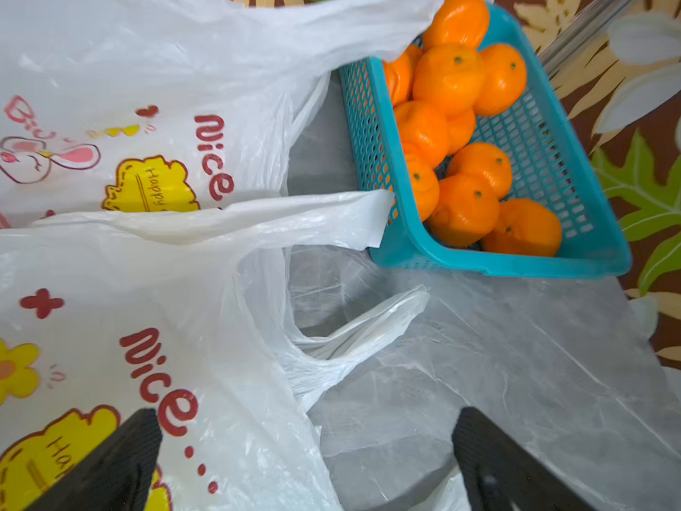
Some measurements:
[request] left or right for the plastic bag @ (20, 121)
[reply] The plastic bag @ (20, 121)? left.
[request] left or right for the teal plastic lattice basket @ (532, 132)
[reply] The teal plastic lattice basket @ (532, 132)? right.
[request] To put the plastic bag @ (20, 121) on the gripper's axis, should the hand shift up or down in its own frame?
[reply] Shift up.
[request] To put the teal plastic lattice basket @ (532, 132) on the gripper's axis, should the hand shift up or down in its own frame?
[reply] Shift up.
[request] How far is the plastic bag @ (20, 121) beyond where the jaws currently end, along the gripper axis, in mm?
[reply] 149 mm in the pointing direction.
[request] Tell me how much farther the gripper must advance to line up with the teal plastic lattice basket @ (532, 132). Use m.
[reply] 0.339 m or so.
